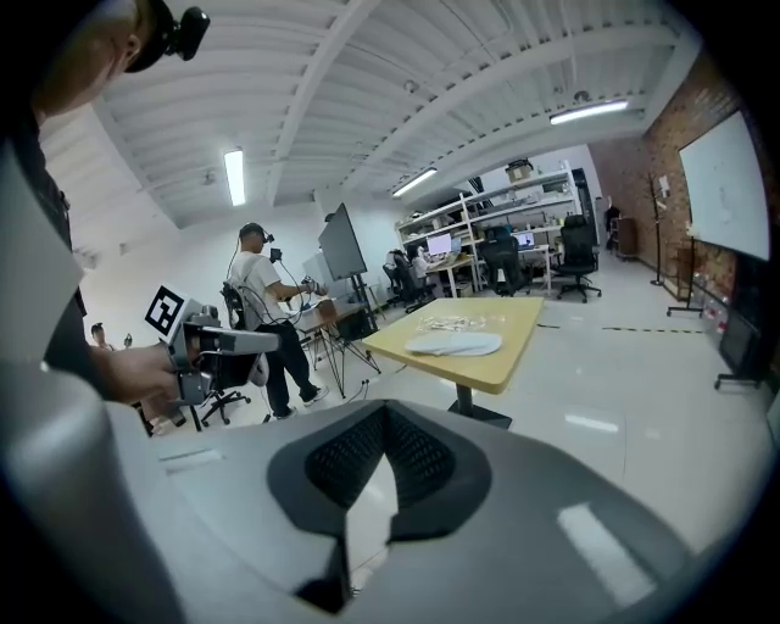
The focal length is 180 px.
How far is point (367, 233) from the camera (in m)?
3.862
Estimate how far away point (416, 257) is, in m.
3.017
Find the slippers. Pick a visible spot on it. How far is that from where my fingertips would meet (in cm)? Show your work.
Where the fingertips would meet: at (378, 395), depth ≈ 10.7 cm
Slippers: at (453, 345), depth ≈ 51.0 cm
Ahead = object depth - fingertip depth = 51.0 - 10.7 = 40.3 cm
Right of the fingertips ≈ 19.3 cm
Down from the fingertips ≈ 5.2 cm
Distance = √(ahead² + right² + down²) = √(40.3² + 19.3² + 5.2²) = 45.0 cm
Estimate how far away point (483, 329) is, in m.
0.598
